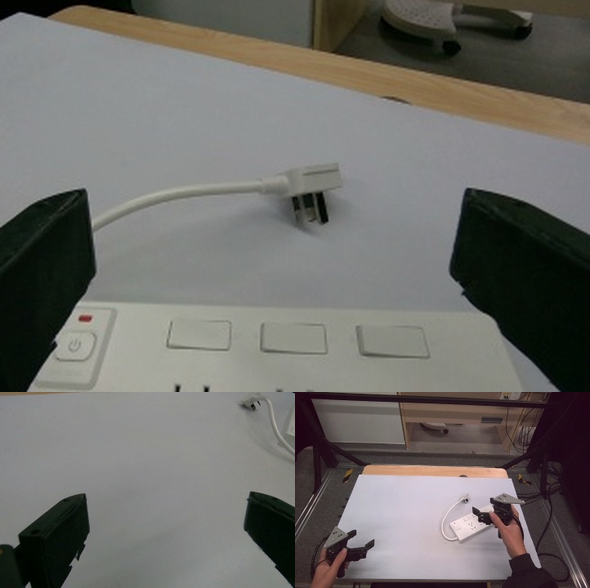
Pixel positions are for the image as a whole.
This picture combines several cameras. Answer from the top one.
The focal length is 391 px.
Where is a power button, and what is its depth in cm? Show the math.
Position in the image: (74, 346)
Opposite edges: (75, 331), (75, 360)
Size in the image = 360 - 331 = 29 px
Physical size ≈ 1.3 cm
Distance from the camera = focal length * physical size / size in the image = 391 * 1.3 / 29 = 17.5 cm
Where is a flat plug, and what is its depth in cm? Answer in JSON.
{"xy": [311, 185], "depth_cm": 23.5}
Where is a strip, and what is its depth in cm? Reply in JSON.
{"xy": [280, 346], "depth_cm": 17.6}
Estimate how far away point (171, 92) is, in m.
0.386
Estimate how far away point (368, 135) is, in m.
0.316
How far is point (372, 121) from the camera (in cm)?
32.9
